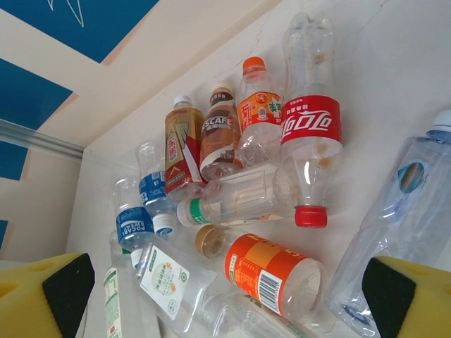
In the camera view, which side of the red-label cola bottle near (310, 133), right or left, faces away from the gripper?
right
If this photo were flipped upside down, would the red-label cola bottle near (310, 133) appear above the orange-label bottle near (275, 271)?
no
